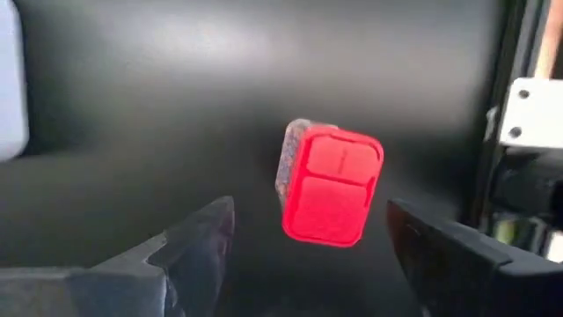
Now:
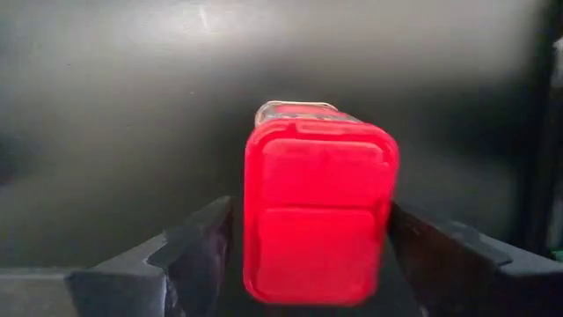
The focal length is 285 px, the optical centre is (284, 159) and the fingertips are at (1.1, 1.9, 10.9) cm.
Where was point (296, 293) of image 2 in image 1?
[315, 236]
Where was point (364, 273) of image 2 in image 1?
[357, 225]
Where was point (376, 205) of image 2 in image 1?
[369, 184]
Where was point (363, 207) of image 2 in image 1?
[362, 184]
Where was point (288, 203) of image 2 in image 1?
[320, 177]
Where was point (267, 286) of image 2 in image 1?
[299, 227]
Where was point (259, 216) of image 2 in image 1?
[302, 180]
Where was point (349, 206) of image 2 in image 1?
[354, 184]
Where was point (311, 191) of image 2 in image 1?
[334, 172]
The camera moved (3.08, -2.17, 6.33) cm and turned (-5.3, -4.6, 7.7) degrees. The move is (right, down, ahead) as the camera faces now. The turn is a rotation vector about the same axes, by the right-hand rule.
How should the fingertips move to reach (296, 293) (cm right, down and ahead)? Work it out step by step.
In image 1: (315, 236)
Lens distortion: small
Without the rotation = (315, 236) rotated by (5.3, 4.6, -7.7) degrees = (346, 203)
Shift in y = 203 - 293 = -90 px
Pixels from centre = 203 - 159 = 44 px
Depth = (focal length * move down - pixels from centre * move ahead) / shift = (285 * (-2.17) - 44 * 6.33) / (-90) = (-618.45 - 278.52) / (-90) = -896.97 / (-90) = 10.0 cm
Right of the camera = (x - centre x) * depth / focal length = (296 - 284) * 10.0 / 285 = 0.4 cm
Down from the camera = (y - centre y) * depth / focal length = (293 - 159) * 10.0 / 285 = 4.7 cm
Offset = (right, down, depth) - fingertips = (0.4, 4.7, 10.0) - (1.1, 1.9, 10.9) = (-0.7, 2.8, -0.9) cm
Between the fingers? no
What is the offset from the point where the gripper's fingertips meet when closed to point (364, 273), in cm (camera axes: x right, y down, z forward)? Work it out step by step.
In image 1: (357, 225)
Lens distortion: small
Without the rotation = (357, 225) rotated by (5.3, 4.6, -7.7) degrees = (387, 187)
Shift in y = 187 - 273 = -86 px
Pixels from centre = 187 - 159 = 28 px
Depth = (focal length * move down - pixels from centre * move ahead) / shift = (285 * (-2.17) - 28 * 6.33) / (-86) = (-618.45 - 177.24) / (-86) = -795.69 / (-86) = 9.3 cm
Right of the camera = (x - centre x) * depth / focal length = (364 - 284) * 9.3 / 285 = 2.6 cm
Down from the camera = (y - centre y) * depth / focal length = (273 - 159) * 9.3 / 285 = 3.7 cm
Offset = (right, down, depth) - fingertips = (2.6, 3.7, 9.3) - (1.1, 1.9, 10.9) = (1.5, 1.8, -1.6) cm
Between the fingers? maybe
